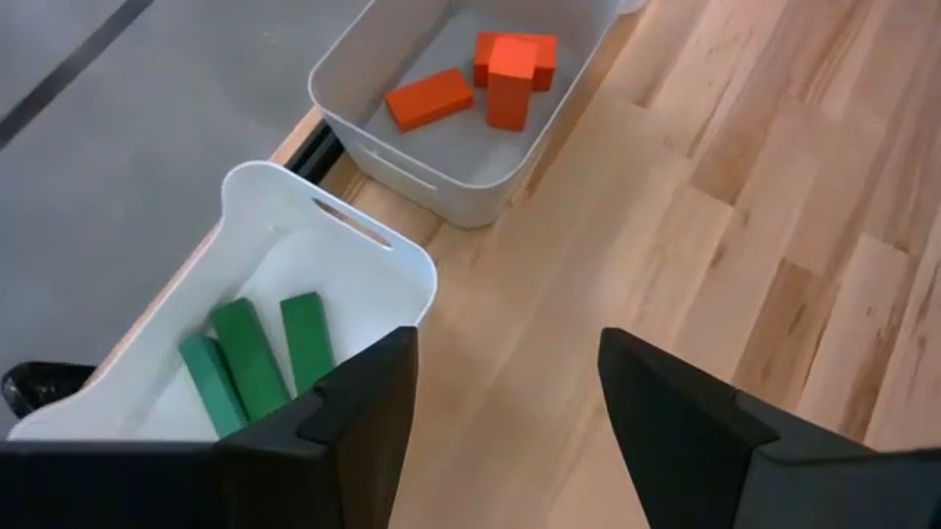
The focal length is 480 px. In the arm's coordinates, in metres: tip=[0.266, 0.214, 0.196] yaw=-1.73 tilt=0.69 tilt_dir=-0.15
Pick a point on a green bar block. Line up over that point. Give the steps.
Green bar block: at (246, 350)
Spot straight below the gripper: (493, 406)
Offset right in the image ≈ -0.154 m
Offset up in the image ≈ 0.032 m
Image right, in the arm's axes = (cos(yaw), sin(yaw)) = (cos(-1.73), sin(-1.73)) = (-0.159, -0.987)
Image up, in the arm's axes = (-sin(yaw), cos(yaw)) = (0.987, -0.159)
Move = offset right × image right + offset up × image up = -0.154 × (-0.159, -0.987) + 0.032 × (0.987, -0.159) = (0.056, 0.147) m
Goal = tip + move = (0.266, 0.214) + (0.056, 0.147) = (0.322, 0.361) m
Length of the move = √(0.056² + 0.147²) = 0.157 m
Lined up before the move (within 0.02 m)? 0.157 ≥ 0.02, so no
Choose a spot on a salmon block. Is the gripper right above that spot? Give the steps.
Salmon block: at (510, 74)
Spot straight below the gripper: (493, 406)
Offset right in the image ≈ 0.013 m
Offset up in the image ≈ 0.207 m
Image right, in the arm's axes = (cos(yaw), sin(yaw)) = (cos(-1.73), sin(-1.73)) = (-0.159, -0.987)
Image up, in the arm's axes = (-sin(yaw), cos(yaw)) = (0.987, -0.159)
Move = offset right × image right + offset up × image up = 0.013 × (-0.159, -0.987) + 0.207 × (0.987, -0.159) = (0.202, -0.046) m
Goal = tip + move = (0.266, 0.214) + (0.202, -0.046) = (0.468, 0.168) m
Length of the move = √(0.202² + (-0.046)²) = 0.207 m
Lined up (within 0.02 m)? 0.207 ≥ 0.02, so no
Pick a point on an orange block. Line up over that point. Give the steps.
Orange block: at (433, 97)
Spot straight below the gripper: (493, 406)
Offset right in the image ≈ -0.041 m
Offset up in the image ≈ 0.220 m
Image right, in the arm's axes = (cos(yaw), sin(yaw)) = (cos(-1.73), sin(-1.73)) = (-0.159, -0.987)
Image up, in the arm's axes = (-sin(yaw), cos(yaw)) = (0.987, -0.159)
Move = offset right × image right + offset up × image up = -0.041 × (-0.159, -0.987) + 0.220 × (0.987, -0.159) = (0.224, 0.005) m
Goal = tip + move = (0.266, 0.214) + (0.224, 0.005) = (0.490, 0.219) m
Length of the move = √(0.224² + 0.005²) = 0.224 m
Lined up before the move (within 0.02 m)? 0.224 ≥ 0.02, so no
